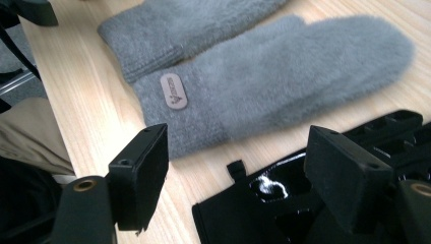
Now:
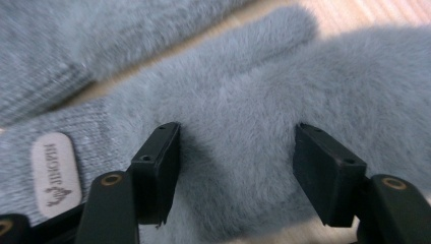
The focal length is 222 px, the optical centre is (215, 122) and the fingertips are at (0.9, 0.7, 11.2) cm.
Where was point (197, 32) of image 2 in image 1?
[240, 29]
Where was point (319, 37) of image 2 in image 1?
[306, 23]
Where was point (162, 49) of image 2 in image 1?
[222, 38]
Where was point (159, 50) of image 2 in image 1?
[220, 38]
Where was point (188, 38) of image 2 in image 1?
[236, 32]
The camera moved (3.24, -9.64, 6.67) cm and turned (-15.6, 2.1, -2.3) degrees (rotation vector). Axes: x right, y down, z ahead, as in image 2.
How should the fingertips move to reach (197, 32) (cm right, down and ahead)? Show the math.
Match in image 1: (240, 29)
Lens distortion: small
Without the rotation = (240, 29) rotated by (15.6, -2.1, 2.3) degrees = (241, -52)
Shift in y = -52 - 32 = -84 px
Pixels from centre = -52 - 122 = -174 px
Depth = (focal length × move down - pixels from centre × move ahead) / shift = (222 × (-9.64) - (-174) × 6.67) / (-84) = (-2140.08 - (-1160.58)) / (-84) = -979.5 / (-84) = 11.7 cm
Right of the camera = (x - centre x) × depth / focal length = (197 - 215) × 11.7 / 222 = -0.9 cm
Down from the camera = (y - centre y) × depth / focal length = (32 - 122) × 11.7 / 222 = -4.7 cm
From the fingertips = (right, down, depth) - fingertips = (-0.9, -4.7, 11.7) - (0.9, 0.7, 11.2) = (-1.8, -5.4, 0.5) cm
Between the fingers? no
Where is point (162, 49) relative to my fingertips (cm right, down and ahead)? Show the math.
Match in image 1: (222, 38)
Lens distortion: small
Without the rotation = (222, 38) rotated by (15.6, -2.1, 2.3) degrees = (220, -41)
Shift in y = -41 - 49 = -90 px
Pixels from centre = -41 - 122 = -163 px
Depth = (focal length × move down - pixels from centre × move ahead) / shift = (222 × (-9.64) - (-163) × 6.67) / (-90) = (-2140.08 - (-1087.21)) / (-90) = -1052.87 / (-90) = 11.7 cm
Right of the camera = (x - centre x) × depth / focal length = (162 - 215) × 11.7 / 222 = -2.8 cm
Down from the camera = (y - centre y) × depth / focal length = (49 - 122) × 11.7 / 222 = -3.8 cm
From the fingertips = (right, down, depth) - fingertips = (-2.8, -3.8, 11.7) - (0.9, 0.7, 11.2) = (-3.7, -4.5, 0.5) cm
Between the fingers? no
